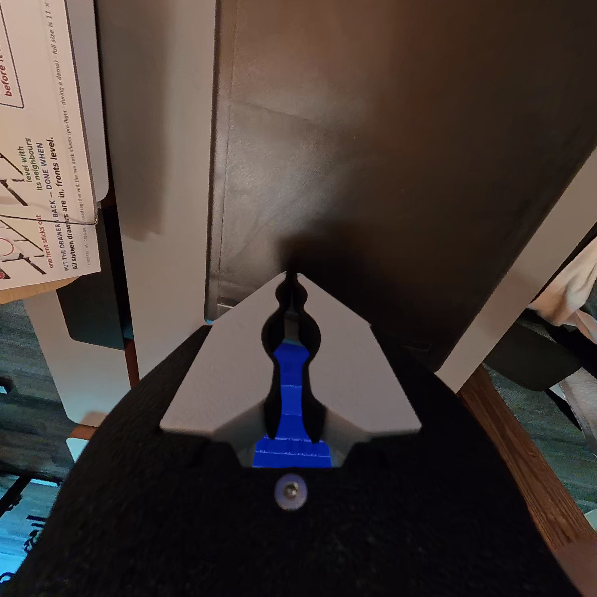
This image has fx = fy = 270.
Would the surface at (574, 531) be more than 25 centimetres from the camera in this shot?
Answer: yep
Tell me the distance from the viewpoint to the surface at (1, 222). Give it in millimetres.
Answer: About 214 millimetres from the camera.
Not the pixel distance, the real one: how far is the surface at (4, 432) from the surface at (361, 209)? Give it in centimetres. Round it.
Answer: approx 310 centimetres
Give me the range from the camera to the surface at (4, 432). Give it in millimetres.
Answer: 1994 millimetres or so.
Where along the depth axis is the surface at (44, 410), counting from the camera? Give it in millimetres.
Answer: It's about 1816 millimetres away.
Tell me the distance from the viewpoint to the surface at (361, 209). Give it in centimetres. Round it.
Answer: Its depth is about 13 centimetres.
